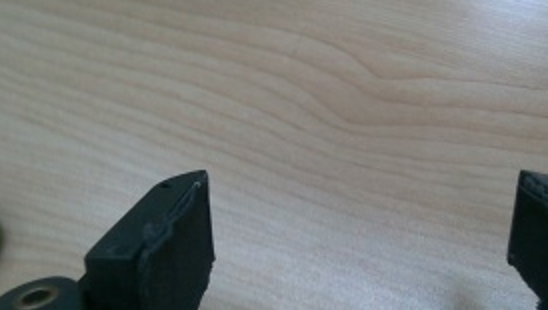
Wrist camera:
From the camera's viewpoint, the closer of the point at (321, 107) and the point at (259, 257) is the point at (259, 257).
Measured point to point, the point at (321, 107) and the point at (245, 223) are 5.3cm apart.
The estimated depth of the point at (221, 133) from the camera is 16.3cm.
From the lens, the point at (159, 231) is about 7.4cm away.
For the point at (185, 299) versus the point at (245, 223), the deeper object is the point at (245, 223).
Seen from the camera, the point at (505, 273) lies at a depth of 11.9cm.
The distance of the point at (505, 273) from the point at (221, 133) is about 10.6cm.
